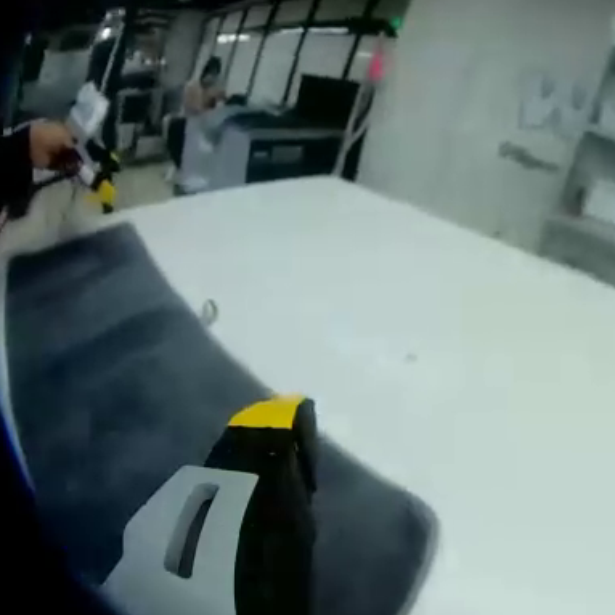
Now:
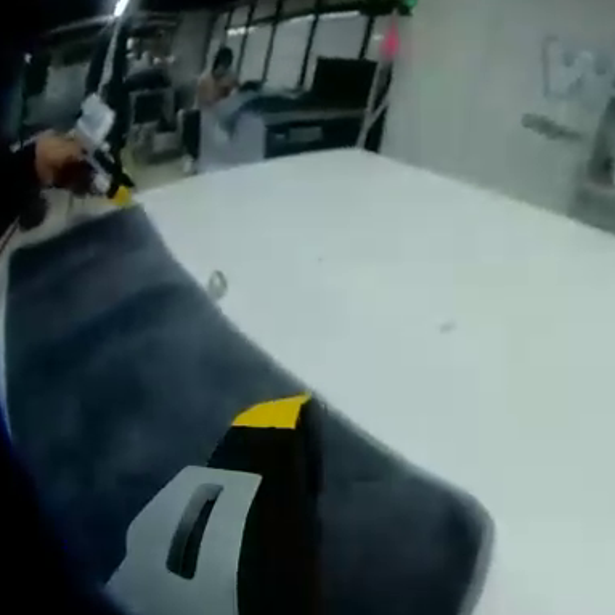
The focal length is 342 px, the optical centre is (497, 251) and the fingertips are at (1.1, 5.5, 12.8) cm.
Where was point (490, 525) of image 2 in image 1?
[439, 529]
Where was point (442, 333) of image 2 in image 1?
[406, 364]
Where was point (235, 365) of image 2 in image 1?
[226, 384]
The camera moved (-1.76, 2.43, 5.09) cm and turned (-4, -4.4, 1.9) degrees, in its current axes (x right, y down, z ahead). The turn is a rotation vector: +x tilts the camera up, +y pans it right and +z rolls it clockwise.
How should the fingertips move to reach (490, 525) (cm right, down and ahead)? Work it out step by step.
Match in image 1: (439, 529)
Lens distortion: too large to triangulate
Estimated depth: about 17.1 cm
Right of the camera: about -0.4 cm
Down from the camera: about 17.9 cm
Offset = (right, down, depth) - fingertips = (-0.4, 17.9, 17.1) - (1.1, 5.5, 12.8) = (-1.5, 12.4, 4.3) cm
Is that point where the fingertips would close? no
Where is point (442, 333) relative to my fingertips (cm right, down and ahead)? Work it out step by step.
Match in image 1: (406, 364)
Lens distortion: small
With the camera's turn undone = (406, 364) rotated by (4, 4.4, -1.9) degrees = (438, 339)
Disparity in y = 339 - 333 = 6 px, too small to triangulate
Estimated depth: about 35.0 cm
Right of the camera: about -5.8 cm
Down from the camera: about 8.6 cm
Offset = (right, down, depth) - fingertips = (-5.8, 8.6, 35.0) - (1.1, 5.5, 12.8) = (-6.9, 3.1, 22.2) cm
Is that point where the fingertips would close? no
